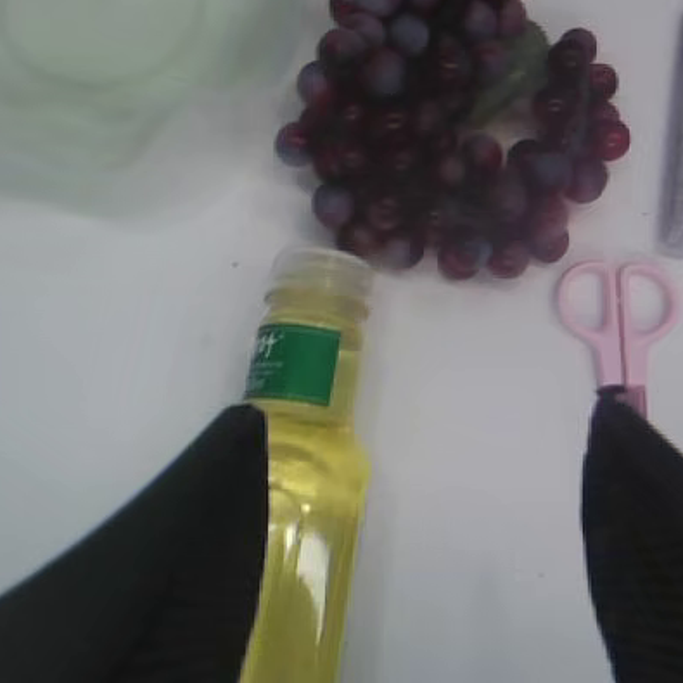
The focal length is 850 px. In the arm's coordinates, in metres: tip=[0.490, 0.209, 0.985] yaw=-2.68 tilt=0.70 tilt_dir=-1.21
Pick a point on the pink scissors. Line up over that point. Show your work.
Pink scissors: pixel (619, 344)
Going straight down, the gripper lands at: (370, 509)
Error right in the picture ~ 0.104 m
Error up in the picture ~ 0.068 m
Picture right, in the arm's axes = (cos(yaw), sin(yaw)) = (cos(-2.68), sin(-2.68)) = (-0.895, -0.445)
Picture up, in the arm's axes = (-sin(yaw), cos(yaw)) = (0.445, -0.895)
Move = error right * picture right + error up * picture up = 0.104 * (-0.895, -0.445) + 0.068 * (0.445, -0.895) = (-0.063, -0.107) m
Goal = tip + move = (0.490, 0.209) + (-0.063, -0.107) = (0.427, 0.102) m
Distance to move = sqrt((-0.063)**2 + (-0.107)**2) = 0.124 m
Lined up before the move (within 0.02 m)? 0.124 >= 0.02, so no
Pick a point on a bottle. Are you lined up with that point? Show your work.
Bottle: pixel (303, 372)
Going straight down, the gripper lands at: (370, 509)
Error right in the picture ~ -0.026 m
Error up in the picture ~ 0.044 m
Picture right, in the arm's axes = (cos(yaw), sin(yaw)) = (cos(-2.68), sin(-2.68)) = (-0.895, -0.445)
Picture up, in the arm's axes = (-sin(yaw), cos(yaw)) = (0.445, -0.895)
Move = error right * picture right + error up * picture up = -0.026 * (-0.895, -0.445) + 0.044 * (0.445, -0.895) = (0.043, -0.028) m
Goal = tip + move = (0.490, 0.209) + (0.043, -0.028) = (0.533, 0.181) m
Distance to move = sqrt(0.043**2 + (-0.028)**2) = 0.051 m
Lined up (within 0.02 m)? 0.051 >= 0.02, so no
